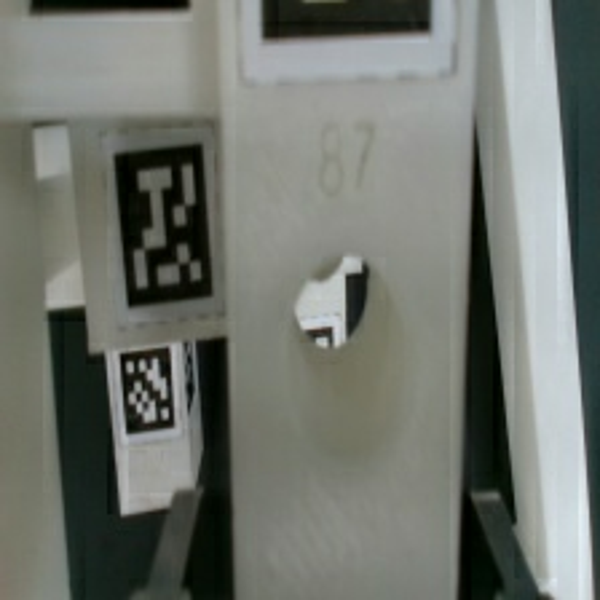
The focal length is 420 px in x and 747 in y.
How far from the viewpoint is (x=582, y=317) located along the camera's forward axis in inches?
8.19

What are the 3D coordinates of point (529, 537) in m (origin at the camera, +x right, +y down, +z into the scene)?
(0.109, 0.066, 0.206)

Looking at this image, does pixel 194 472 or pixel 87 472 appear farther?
pixel 87 472

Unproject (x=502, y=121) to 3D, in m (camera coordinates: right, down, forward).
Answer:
(0.080, -0.039, 0.171)

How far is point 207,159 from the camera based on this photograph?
0.101 m

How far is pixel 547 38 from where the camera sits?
0.162 metres

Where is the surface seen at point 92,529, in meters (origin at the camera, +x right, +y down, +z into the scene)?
(-0.108, 0.067, 0.216)

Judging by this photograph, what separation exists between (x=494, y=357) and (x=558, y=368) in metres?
0.033

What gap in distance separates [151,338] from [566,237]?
16.0 cm

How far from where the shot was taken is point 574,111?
0.642 ft

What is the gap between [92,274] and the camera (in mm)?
102

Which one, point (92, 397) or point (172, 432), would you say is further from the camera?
point (92, 397)

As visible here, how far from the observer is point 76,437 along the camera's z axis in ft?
0.688

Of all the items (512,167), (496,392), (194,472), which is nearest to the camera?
(512,167)

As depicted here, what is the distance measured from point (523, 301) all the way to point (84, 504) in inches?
8.42

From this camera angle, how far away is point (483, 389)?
21.2cm

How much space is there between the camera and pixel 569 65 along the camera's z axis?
19.3cm

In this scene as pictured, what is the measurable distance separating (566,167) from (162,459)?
19.8 centimetres

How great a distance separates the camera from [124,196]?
101 mm

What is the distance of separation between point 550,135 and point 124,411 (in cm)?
18.3

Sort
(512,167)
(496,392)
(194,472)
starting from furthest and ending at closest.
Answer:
(496,392) > (194,472) > (512,167)

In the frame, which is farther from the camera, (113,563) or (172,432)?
(113,563)

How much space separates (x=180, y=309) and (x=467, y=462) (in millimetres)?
165
